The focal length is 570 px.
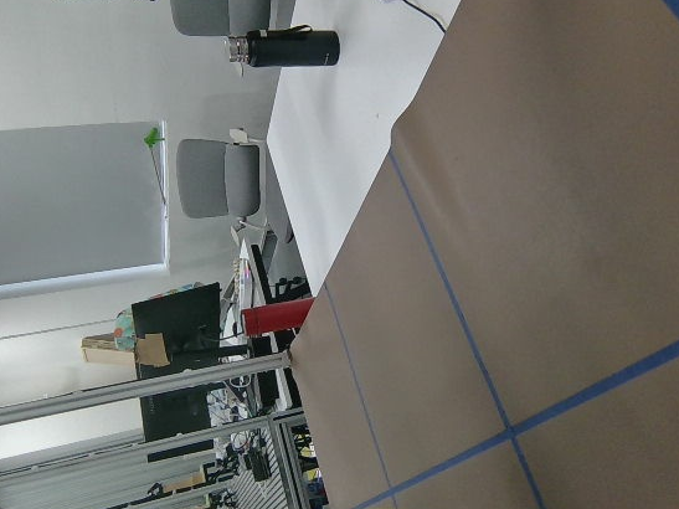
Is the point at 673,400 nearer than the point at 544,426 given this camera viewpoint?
Yes

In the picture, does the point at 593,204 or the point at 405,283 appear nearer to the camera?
the point at 593,204

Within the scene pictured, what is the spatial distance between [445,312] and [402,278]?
112 mm

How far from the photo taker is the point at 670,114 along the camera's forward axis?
1.322 ft

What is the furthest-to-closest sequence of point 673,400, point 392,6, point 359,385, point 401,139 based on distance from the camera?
1. point 359,385
2. point 392,6
3. point 401,139
4. point 673,400

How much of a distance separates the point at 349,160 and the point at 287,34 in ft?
0.919

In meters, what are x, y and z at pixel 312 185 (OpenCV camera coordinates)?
(-0.068, -0.173, 1.433)

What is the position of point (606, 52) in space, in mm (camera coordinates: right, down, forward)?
(207, -157, 445)

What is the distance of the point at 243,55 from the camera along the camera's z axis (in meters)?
1.124

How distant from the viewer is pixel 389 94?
100.1 centimetres

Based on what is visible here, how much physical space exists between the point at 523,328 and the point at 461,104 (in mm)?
249

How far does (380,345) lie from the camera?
0.928 meters

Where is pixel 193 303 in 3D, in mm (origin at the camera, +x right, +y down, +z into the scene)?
(-552, 184, 2158)

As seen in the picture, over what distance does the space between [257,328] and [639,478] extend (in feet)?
3.116

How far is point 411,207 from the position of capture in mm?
771

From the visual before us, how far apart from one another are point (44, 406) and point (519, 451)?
1068mm

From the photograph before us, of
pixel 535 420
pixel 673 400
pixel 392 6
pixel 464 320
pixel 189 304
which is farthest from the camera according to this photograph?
pixel 189 304

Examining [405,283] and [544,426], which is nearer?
[544,426]

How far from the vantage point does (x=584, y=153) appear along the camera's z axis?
0.482 meters

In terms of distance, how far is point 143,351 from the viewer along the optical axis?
2.125 m

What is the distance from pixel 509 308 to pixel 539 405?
10.0cm

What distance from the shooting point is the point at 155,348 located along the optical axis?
214.2 cm

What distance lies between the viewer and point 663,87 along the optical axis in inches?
15.98
